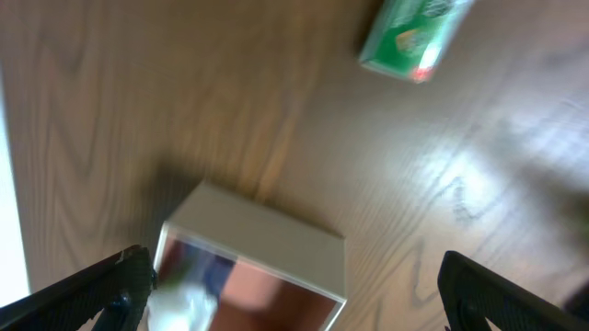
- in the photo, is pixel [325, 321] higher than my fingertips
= no
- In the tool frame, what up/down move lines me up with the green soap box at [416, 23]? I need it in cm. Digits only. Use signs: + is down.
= -7.5
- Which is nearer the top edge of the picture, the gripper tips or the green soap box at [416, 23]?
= the green soap box at [416, 23]
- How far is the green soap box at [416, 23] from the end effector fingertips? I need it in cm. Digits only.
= 22.3
